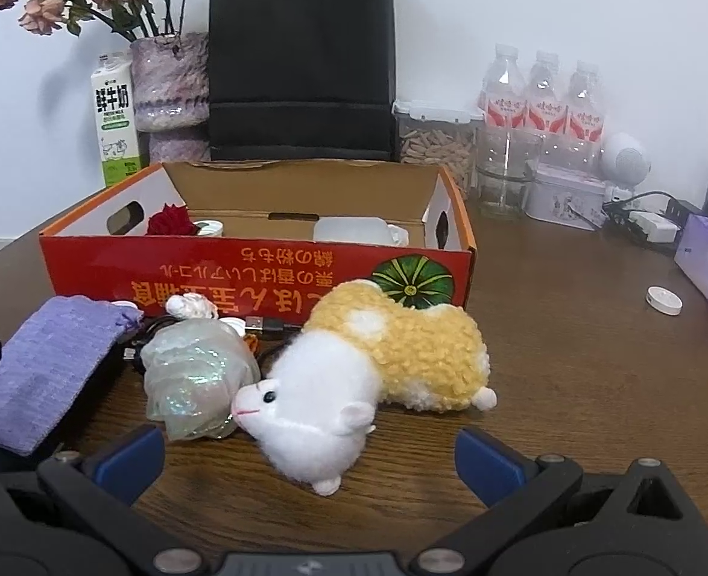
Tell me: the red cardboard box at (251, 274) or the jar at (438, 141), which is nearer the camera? The red cardboard box
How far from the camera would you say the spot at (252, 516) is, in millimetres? 184 millimetres
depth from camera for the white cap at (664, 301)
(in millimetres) 363 millimetres
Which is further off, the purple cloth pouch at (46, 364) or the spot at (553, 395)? The spot at (553, 395)
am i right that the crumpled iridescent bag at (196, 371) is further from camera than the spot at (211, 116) No
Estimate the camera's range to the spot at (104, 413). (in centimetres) 23.2 centimetres
